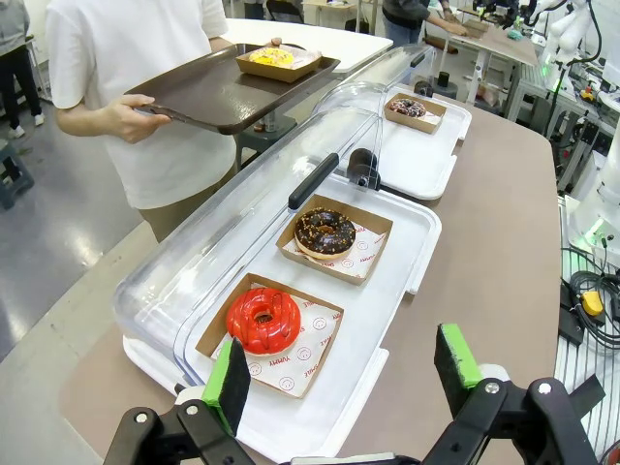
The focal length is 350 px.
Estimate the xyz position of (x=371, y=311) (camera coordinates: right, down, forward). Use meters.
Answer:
(0.085, 0.100, 0.466)

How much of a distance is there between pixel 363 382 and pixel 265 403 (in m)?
0.116

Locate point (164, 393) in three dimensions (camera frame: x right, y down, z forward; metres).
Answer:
(-0.180, 0.193, 0.381)

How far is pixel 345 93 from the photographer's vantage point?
516 millimetres

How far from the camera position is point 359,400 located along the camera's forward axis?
36.1cm

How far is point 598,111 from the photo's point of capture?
1.557 m

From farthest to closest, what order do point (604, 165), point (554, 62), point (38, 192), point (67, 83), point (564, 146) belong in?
point (564, 146) → point (38, 192) → point (554, 62) → point (604, 165) → point (67, 83)

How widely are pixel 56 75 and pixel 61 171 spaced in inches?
80.06

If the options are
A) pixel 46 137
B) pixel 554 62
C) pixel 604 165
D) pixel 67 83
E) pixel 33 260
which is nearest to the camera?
pixel 67 83

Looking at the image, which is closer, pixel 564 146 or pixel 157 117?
pixel 157 117

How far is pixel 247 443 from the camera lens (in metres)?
0.328

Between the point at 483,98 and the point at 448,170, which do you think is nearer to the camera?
the point at 448,170

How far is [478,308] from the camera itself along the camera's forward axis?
47.7 cm

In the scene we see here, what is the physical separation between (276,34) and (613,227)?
1509 millimetres

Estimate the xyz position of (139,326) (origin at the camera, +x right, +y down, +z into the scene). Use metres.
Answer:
(-0.144, 0.076, 0.270)

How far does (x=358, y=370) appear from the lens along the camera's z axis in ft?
1.342

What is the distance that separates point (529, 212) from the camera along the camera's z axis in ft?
2.059

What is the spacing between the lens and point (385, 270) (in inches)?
20.17

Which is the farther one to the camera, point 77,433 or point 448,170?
point 448,170

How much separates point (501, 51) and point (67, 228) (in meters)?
2.703

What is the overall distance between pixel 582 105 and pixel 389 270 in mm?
2056

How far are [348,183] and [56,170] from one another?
237.1 cm

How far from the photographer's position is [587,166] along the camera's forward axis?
1694 mm
